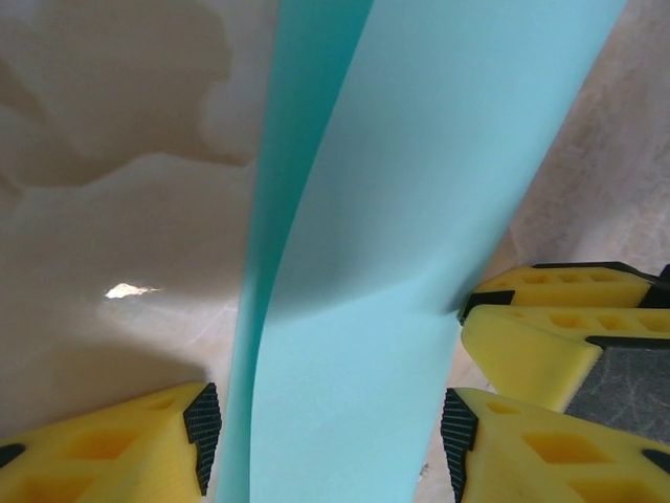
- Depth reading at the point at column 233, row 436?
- 0.106 metres.
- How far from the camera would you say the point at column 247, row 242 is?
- 0.084 metres.
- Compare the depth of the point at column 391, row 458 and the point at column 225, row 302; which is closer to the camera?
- The point at column 225, row 302.
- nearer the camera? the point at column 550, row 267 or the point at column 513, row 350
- The point at column 513, row 350.
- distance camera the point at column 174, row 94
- 0.064 metres.
